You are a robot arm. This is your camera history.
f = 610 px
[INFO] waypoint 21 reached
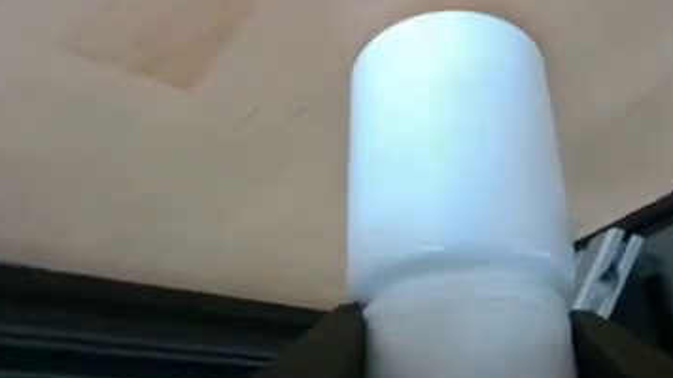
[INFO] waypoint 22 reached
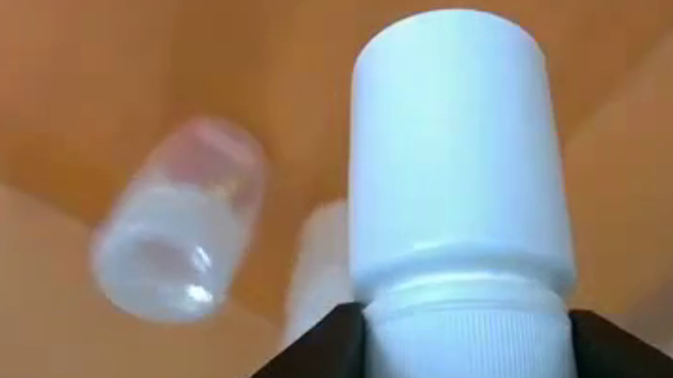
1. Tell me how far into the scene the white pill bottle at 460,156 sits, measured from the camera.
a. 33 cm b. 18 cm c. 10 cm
c.
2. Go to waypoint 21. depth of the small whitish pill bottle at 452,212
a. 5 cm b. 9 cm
b.
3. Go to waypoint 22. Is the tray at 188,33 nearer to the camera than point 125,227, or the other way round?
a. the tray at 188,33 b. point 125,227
b.
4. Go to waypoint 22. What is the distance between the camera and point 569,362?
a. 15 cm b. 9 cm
b.
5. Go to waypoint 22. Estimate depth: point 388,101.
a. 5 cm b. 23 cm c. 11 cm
c.
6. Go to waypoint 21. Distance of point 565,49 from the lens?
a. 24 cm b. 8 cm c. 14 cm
c.
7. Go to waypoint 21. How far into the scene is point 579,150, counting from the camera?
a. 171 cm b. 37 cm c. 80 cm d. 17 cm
d.
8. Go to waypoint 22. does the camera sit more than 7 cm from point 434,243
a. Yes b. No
a.
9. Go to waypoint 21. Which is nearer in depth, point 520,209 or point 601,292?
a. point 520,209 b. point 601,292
a.
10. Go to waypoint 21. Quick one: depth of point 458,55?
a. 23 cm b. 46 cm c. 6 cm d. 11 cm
d.
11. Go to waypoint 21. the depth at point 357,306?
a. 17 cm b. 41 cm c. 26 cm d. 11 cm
d.
